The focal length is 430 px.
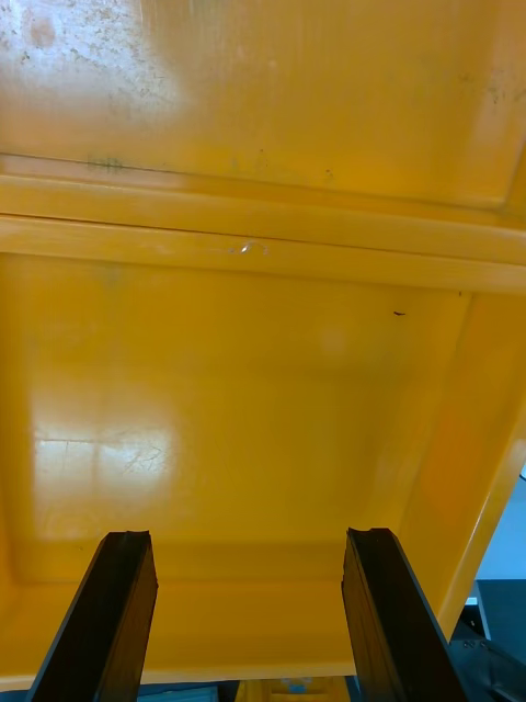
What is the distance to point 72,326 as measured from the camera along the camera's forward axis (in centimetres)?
25.5

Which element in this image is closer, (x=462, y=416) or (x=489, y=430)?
(x=489, y=430)

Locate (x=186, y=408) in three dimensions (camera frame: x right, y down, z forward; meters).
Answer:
(-0.043, 0.045, 0.285)

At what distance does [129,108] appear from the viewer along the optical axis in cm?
21.4

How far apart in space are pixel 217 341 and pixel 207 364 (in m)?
0.02

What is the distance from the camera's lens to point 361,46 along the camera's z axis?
213 mm

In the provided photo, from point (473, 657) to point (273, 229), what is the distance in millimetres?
699

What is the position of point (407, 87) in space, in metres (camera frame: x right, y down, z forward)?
(0.081, -0.132, 0.222)

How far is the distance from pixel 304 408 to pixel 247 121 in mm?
179

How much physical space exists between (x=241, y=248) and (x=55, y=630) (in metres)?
0.31

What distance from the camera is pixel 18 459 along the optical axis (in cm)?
28.7

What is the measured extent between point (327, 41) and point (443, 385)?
0.22 m

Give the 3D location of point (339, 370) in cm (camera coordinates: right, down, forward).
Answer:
(5.7, 2.0, 28.5)

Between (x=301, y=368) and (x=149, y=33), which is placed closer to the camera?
(x=149, y=33)

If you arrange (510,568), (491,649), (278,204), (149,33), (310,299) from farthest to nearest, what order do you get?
(491,649) → (510,568) → (310,299) → (149,33) → (278,204)

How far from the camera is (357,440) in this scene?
30.9 cm

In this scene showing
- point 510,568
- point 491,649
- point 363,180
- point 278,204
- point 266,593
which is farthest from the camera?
point 491,649

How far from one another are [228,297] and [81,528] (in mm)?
208

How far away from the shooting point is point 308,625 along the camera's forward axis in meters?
0.33

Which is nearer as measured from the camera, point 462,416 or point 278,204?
point 278,204

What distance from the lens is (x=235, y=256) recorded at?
0.18m

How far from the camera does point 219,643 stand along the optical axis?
31.0 cm

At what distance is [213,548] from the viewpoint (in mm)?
338
